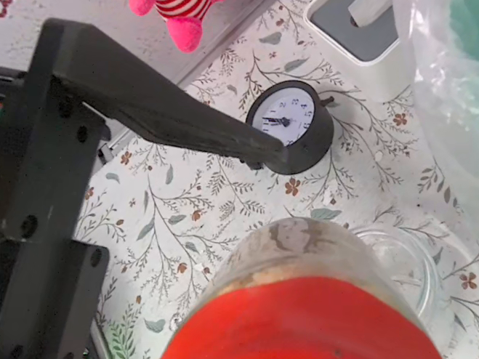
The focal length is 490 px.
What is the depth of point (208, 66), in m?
0.65
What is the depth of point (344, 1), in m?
0.52
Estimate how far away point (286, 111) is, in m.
0.52
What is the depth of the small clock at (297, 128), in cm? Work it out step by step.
True span ≈ 9.4 cm
Edge pixels: (278, 84), (313, 165)
Apparent span = √((313 - 278)² + (165 - 84)²) = 88 px
Distance from the camera = focal length · true span / apparent span = 490 · 9.4 / 88 = 52.3 cm
